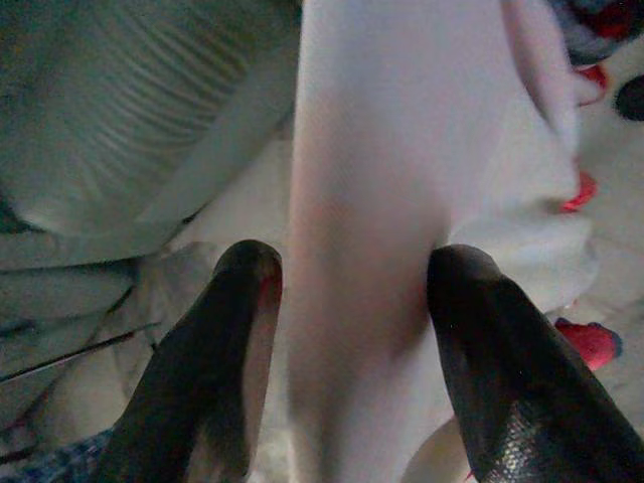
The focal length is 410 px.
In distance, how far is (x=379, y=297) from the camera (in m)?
0.077

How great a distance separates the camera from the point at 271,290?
8.2 centimetres

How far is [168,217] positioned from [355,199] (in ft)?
2.652

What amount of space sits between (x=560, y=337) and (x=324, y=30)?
0.207 ft

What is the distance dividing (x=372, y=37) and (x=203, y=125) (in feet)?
1.932

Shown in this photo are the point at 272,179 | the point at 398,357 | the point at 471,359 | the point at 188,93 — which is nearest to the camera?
the point at 471,359

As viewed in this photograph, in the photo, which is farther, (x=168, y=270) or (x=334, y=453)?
(x=168, y=270)

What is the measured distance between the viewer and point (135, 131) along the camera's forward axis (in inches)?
21.82

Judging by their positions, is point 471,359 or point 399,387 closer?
point 471,359

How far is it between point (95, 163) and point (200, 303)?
23.62 inches

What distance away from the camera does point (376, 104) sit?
7.2cm

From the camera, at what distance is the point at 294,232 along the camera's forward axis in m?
0.077

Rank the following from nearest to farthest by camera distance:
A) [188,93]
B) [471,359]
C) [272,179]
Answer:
[471,359], [188,93], [272,179]

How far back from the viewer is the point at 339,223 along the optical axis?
0.075 metres

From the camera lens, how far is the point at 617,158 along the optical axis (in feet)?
1.784

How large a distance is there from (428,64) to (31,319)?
105.5 cm

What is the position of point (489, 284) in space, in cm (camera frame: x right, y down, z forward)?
(3.0, 0.7, 7.4)

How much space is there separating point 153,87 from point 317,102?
21.15 inches

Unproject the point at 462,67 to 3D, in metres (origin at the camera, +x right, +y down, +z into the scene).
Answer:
(0.030, -0.040, 0.090)

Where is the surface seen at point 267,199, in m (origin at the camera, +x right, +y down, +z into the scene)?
(-0.126, -0.094, 0.845)

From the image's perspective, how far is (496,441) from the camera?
6.1 centimetres

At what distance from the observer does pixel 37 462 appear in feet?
1.257

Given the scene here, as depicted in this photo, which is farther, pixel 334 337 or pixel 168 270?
pixel 168 270
